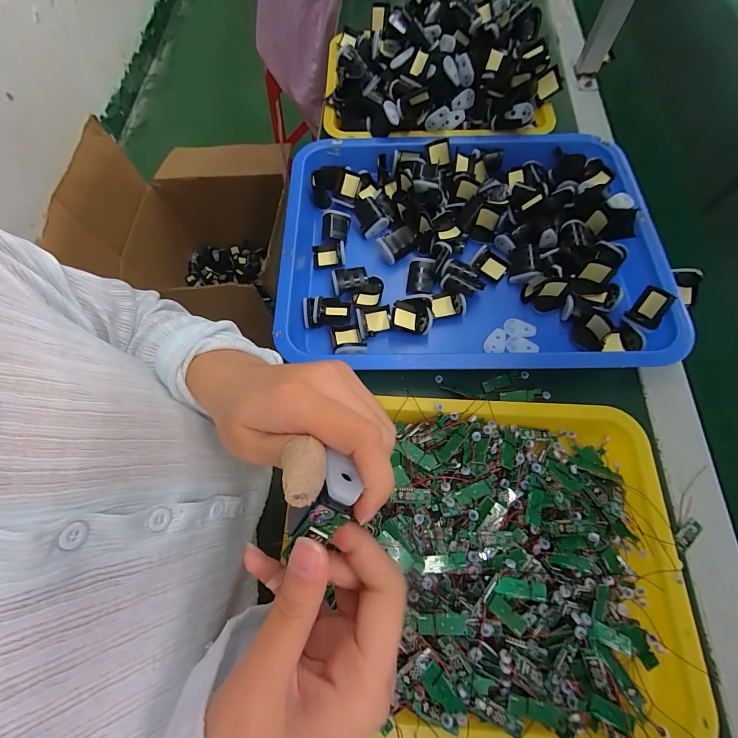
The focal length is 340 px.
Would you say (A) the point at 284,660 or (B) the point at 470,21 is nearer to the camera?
(A) the point at 284,660

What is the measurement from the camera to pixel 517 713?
24.8 cm

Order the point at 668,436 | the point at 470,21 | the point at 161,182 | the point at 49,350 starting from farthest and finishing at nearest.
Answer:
the point at 161,182 → the point at 470,21 → the point at 668,436 → the point at 49,350

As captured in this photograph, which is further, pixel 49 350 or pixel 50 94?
pixel 50 94

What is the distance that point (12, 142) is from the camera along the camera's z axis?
3.999 feet

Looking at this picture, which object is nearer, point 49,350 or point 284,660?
point 284,660

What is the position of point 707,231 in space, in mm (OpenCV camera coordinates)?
(845, -342, 858)

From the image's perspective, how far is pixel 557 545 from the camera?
290mm

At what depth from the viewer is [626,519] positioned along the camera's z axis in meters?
0.306

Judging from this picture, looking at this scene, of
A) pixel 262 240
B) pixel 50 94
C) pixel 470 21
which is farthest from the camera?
pixel 50 94

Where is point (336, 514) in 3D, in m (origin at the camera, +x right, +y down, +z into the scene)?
(-0.013, 0.056, 0.134)

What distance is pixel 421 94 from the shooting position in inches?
17.39

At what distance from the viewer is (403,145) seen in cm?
47.1

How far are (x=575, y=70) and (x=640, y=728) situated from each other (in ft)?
2.753

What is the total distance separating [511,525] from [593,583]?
2.92 inches

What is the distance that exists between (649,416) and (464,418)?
20.4cm

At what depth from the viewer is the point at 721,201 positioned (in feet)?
2.655

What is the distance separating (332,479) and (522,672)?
24.4 cm

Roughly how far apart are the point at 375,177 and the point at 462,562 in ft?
1.613

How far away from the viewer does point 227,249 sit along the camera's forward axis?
4.045ft

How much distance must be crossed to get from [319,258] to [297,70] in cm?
86.0

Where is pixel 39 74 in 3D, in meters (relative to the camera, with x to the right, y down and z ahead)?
(-1.264, -1.129, 1.320)

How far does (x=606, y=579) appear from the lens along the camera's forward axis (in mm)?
283
